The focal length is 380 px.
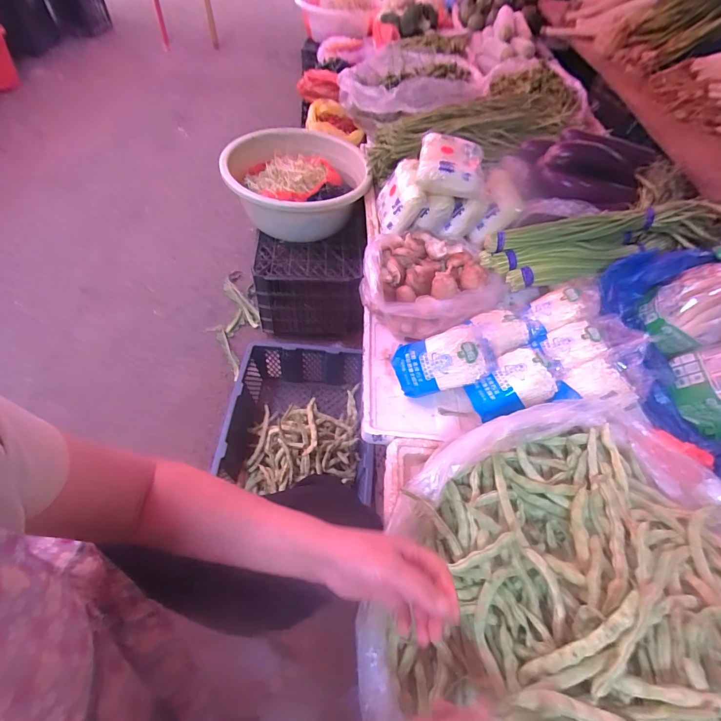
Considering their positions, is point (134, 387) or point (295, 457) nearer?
point (295, 457)

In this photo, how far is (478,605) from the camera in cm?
47.1

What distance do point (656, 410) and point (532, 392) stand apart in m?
0.20

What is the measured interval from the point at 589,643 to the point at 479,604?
0.395ft

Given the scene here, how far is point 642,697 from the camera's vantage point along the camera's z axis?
368 millimetres

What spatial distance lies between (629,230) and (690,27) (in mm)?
1085

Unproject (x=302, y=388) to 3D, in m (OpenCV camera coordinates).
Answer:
(-0.177, 0.084, 1.149)

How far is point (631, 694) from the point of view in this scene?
37.0cm

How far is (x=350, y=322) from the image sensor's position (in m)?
1.21

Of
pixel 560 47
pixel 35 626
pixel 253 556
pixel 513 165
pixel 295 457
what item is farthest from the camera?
pixel 560 47

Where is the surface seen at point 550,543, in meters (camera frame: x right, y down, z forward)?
(0.259, 0.249, 0.514)

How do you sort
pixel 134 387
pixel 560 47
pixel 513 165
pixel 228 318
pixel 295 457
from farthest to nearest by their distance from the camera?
pixel 560 47, pixel 228 318, pixel 134 387, pixel 513 165, pixel 295 457

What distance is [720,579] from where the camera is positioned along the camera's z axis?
43.9 cm

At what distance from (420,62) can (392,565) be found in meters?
1.78

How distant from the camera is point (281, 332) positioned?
1.25m

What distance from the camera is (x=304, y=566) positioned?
1.207ft

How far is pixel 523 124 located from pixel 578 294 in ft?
2.13

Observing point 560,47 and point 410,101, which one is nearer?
point 410,101

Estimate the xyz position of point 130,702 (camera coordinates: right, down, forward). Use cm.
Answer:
(-19.8, 29.4, 32.5)

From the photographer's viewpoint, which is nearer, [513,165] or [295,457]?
[295,457]

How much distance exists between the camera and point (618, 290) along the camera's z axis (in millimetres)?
743

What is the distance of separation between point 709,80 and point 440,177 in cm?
93.6

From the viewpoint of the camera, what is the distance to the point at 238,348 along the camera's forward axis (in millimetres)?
1234
